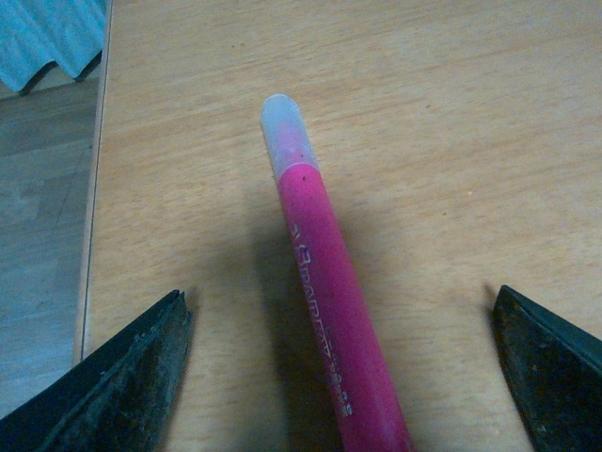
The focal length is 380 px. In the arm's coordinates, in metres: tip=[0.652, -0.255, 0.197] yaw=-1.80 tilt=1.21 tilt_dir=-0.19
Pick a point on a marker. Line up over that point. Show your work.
Marker: pixel (324, 283)
Going straight down, the gripper lands at: (333, 310)
Gap right in the image ≈ -0.001 m
Gap up in the image ≈ 0.001 m
Image right, in the arm's axes = (cos(yaw), sin(yaw)) = (cos(-1.80), sin(-1.80)) = (-0.227, -0.974)
Image up, in the arm's axes = (-sin(yaw), cos(yaw)) = (0.974, -0.227)
Move = gap right · image right + gap up · image up = -0.001 · (-0.227, -0.974) + 0.001 · (0.974, -0.227) = (0.001, 0.001) m
New position = tip + move = (0.652, -0.255) + (0.001, 0.001) = (0.653, -0.254) m
Distance to move = √(0.001² + 0.001²) = 0.001 m
Already lined up (within 0.02 m)? 0.001 < 0.02, so yes
